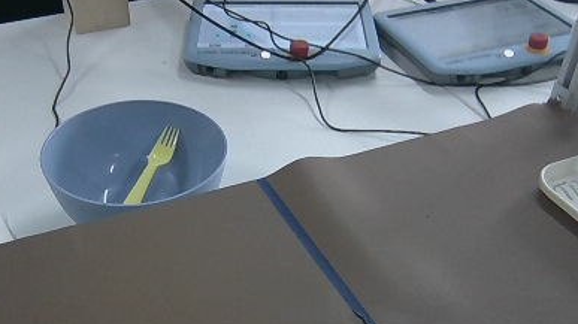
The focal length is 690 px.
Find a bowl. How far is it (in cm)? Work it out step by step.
Position in the image: (93, 154)
Edge pixels: (46, 175), (221, 132)
Size in pixels = √((221 − 46)² + (175 − 132)²) = 180 px
Real size ≈ 19.3 cm
Distance = focal length × real size ÷ size in pixels = 690 × 19.3 ÷ 180 = 74.0 cm
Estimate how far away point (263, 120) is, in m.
0.950
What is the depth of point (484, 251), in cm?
61.1
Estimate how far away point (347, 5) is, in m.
1.149
